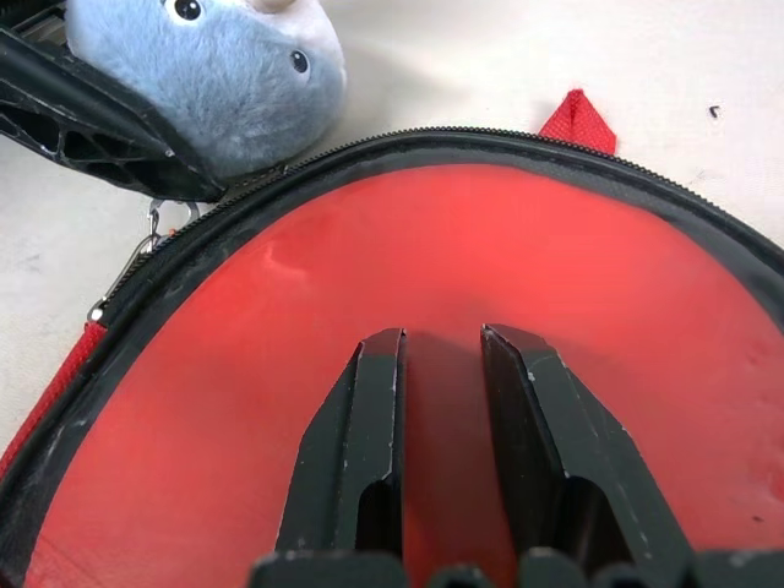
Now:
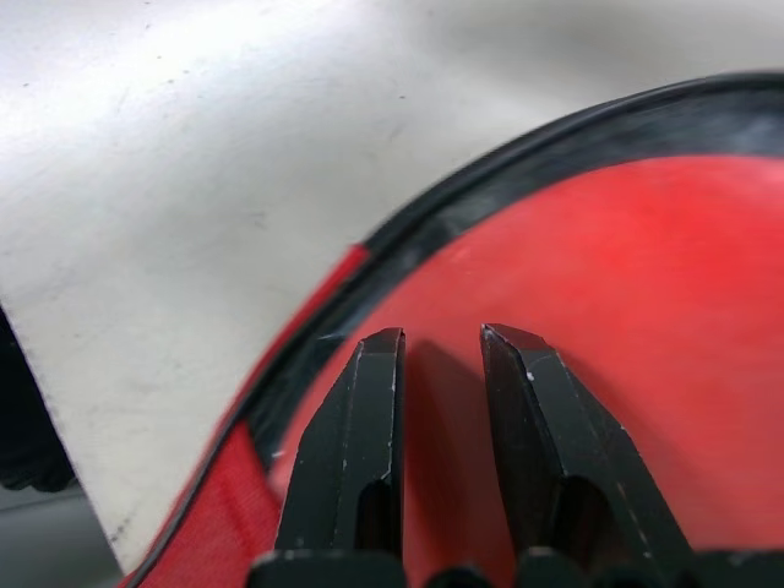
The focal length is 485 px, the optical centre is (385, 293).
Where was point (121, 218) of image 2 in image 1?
out of view
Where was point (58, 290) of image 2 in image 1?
out of view
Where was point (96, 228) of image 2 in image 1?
out of view
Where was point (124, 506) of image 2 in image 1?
out of view
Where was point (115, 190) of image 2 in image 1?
out of view
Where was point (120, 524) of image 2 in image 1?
out of view
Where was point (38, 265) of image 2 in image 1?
out of view
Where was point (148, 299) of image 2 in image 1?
out of view
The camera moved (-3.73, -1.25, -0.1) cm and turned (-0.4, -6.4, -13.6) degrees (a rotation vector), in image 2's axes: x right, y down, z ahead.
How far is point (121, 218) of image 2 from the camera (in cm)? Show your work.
Match in image 1: out of view, so can't triangulate
Estimated depth: about 16.3 cm
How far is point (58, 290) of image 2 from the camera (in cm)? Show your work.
Match in image 1: out of view, so can't triangulate
Estimated depth: about 15.1 cm
